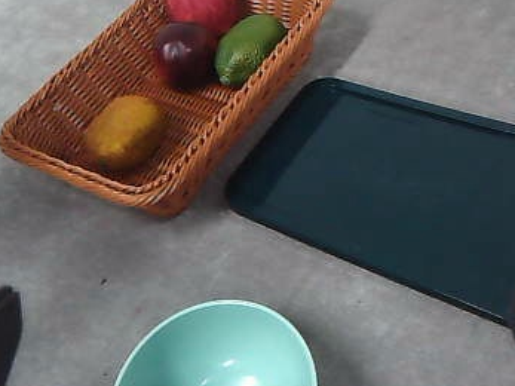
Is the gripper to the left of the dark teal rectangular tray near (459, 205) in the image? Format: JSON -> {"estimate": true}
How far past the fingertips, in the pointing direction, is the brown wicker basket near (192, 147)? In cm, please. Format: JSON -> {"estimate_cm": 36.9}
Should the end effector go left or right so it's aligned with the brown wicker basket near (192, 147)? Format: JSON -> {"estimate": "left"}
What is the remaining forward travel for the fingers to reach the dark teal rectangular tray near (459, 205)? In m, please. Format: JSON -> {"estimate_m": 0.337}
